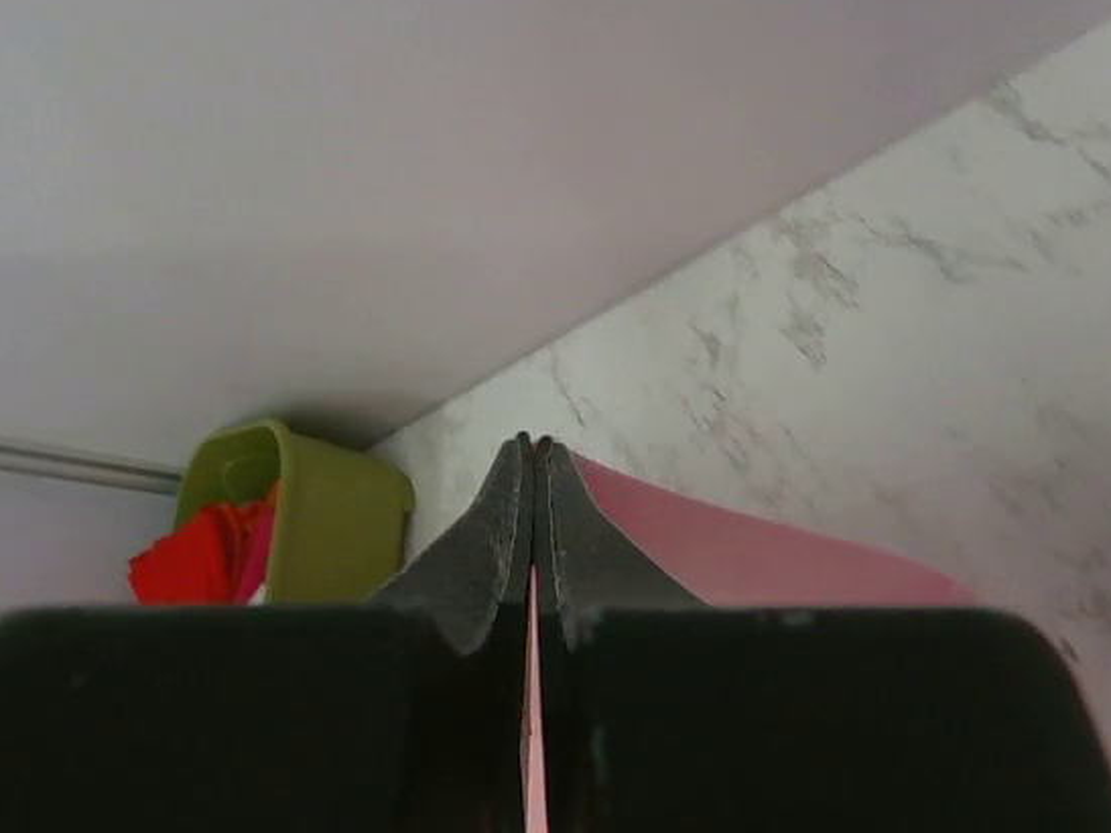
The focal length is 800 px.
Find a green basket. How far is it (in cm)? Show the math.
Location: (344, 506)
Endpoints: (266, 585), (322, 441)
Apparent span = sqrt((322 - 266)**2 + (585 - 441)**2) = 155 px
Real span ~ 15.1 cm
Distance = focal length * real span / apparent span = 800 * 15.1 / 155 = 77.9 cm
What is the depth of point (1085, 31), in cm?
49.2
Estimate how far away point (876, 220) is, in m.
0.562
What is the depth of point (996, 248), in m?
0.495
